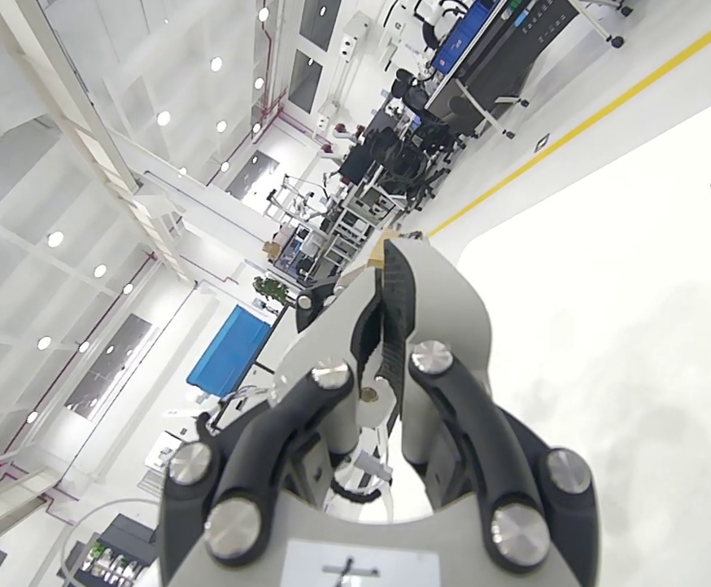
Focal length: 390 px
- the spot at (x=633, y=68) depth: 1.8 m
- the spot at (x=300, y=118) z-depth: 6.0 m
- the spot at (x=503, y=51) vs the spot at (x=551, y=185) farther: the spot at (x=503, y=51)
